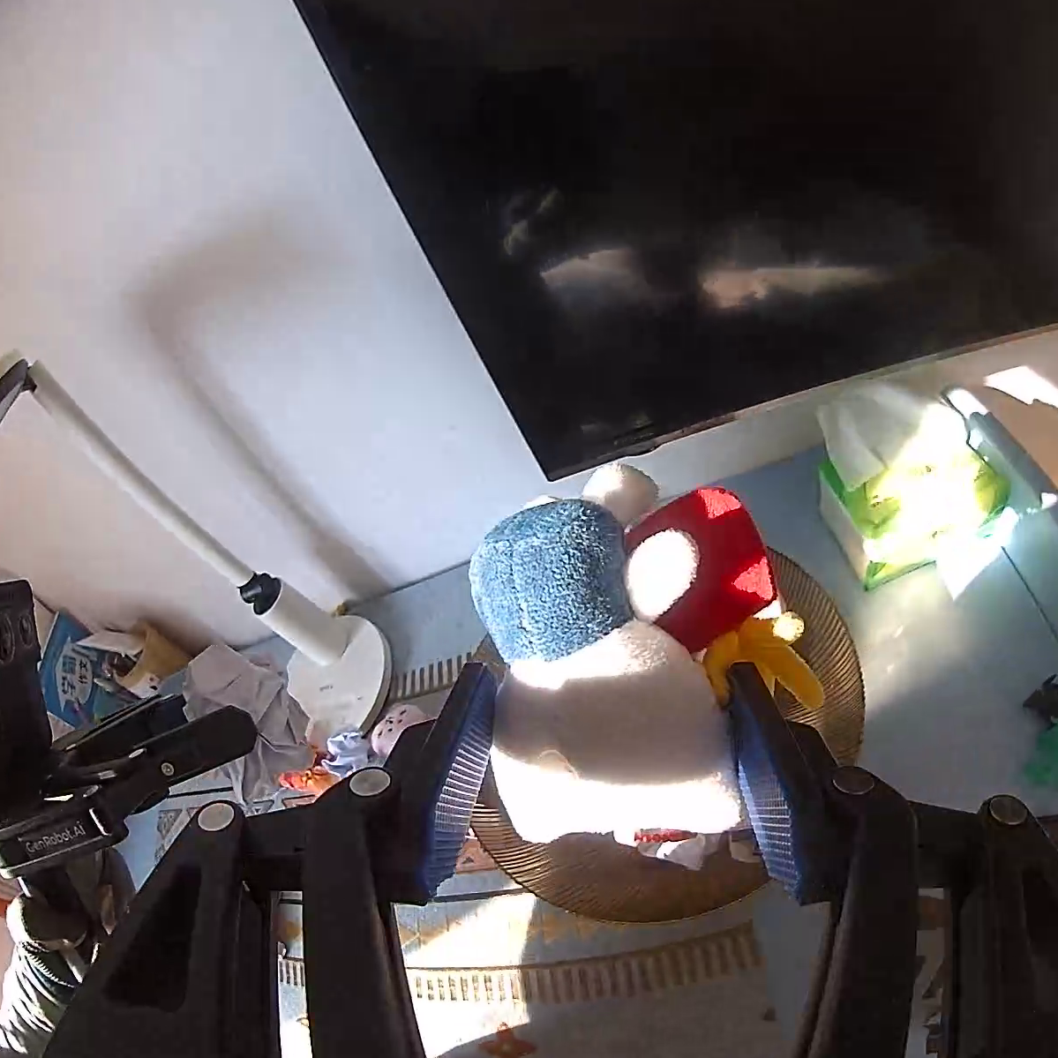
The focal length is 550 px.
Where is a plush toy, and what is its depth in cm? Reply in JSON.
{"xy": [598, 706], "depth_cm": 10.6}
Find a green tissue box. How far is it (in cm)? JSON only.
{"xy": [907, 503], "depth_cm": 34.6}
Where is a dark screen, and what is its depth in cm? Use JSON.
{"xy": [775, 176], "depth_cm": 20.9}
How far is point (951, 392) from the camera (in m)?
0.375
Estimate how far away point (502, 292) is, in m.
0.241
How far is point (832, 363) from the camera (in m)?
0.291
